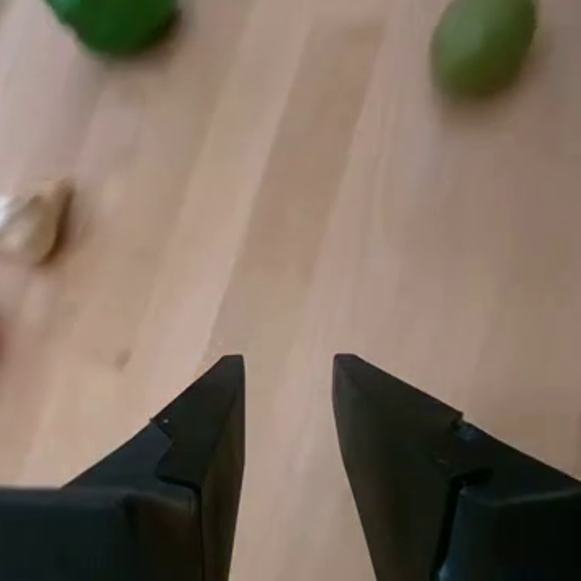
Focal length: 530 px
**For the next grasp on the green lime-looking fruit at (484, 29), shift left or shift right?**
right

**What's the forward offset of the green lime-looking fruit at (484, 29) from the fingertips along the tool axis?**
192 millimeters

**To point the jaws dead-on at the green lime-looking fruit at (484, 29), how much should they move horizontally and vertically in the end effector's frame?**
111 millimeters to the right, 92 millimeters up

